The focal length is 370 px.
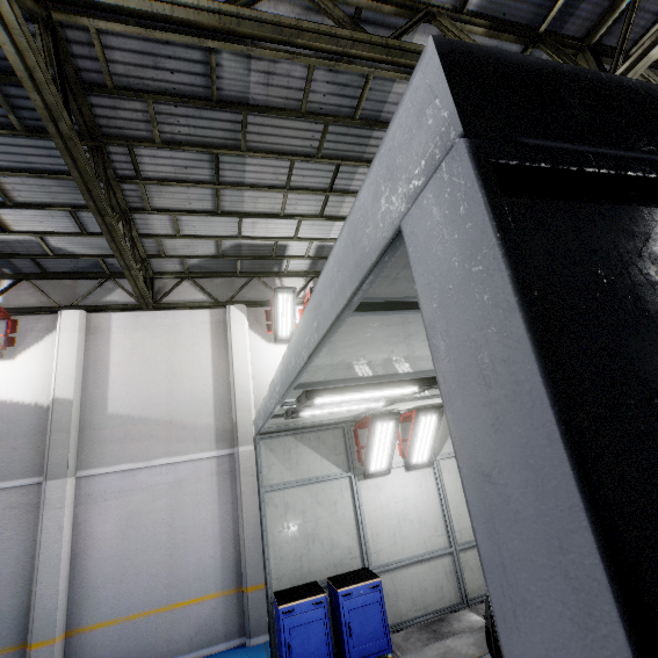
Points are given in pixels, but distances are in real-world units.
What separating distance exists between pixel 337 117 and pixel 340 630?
8.79 metres

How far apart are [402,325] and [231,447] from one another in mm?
8437

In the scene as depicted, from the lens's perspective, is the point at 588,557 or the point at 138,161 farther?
the point at 138,161

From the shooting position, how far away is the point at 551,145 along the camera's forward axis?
888mm

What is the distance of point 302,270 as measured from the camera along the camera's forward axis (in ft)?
38.7

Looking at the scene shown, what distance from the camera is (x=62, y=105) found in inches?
187

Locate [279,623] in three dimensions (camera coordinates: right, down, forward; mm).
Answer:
(-797, 4762, 6051)

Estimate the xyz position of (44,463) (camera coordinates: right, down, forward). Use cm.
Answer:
(-623, 295, 843)

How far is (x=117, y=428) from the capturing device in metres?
9.12

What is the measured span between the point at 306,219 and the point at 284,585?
308 inches

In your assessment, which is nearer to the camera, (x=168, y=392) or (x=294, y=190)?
(x=294, y=190)

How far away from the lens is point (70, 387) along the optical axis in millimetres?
8991

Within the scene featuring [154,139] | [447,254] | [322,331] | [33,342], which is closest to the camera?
[447,254]

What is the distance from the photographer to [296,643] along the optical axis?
234 inches

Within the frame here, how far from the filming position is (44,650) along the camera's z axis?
7349 millimetres

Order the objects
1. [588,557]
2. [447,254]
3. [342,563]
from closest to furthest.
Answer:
[588,557], [447,254], [342,563]

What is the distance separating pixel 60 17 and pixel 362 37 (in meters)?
3.71

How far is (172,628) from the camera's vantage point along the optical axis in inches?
318

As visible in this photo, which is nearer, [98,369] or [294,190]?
[294,190]

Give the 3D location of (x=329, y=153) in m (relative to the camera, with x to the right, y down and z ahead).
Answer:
(0.01, -3.48, 7.36)

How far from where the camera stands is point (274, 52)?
5352mm

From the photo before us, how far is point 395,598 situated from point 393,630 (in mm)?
510

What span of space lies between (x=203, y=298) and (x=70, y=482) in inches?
208
